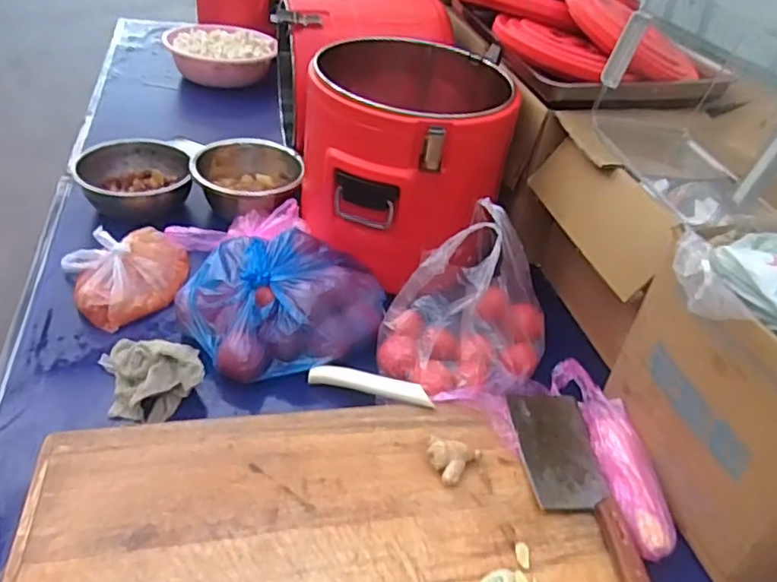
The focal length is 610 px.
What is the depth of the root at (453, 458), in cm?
79.9
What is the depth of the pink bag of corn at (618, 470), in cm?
83.5
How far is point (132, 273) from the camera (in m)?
0.99
